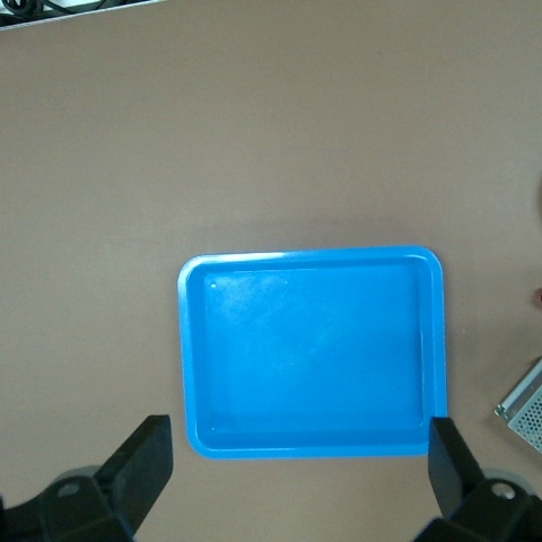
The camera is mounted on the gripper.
(1) Are the gripper and the blue tray located at 313,349 aligned to within 4.6 centimetres? Yes or no?
Solution: no
(2) Forward distance along the gripper's pointing direction, fingertips to the blue tray located at 313,349?
Solution: 41.1 centimetres
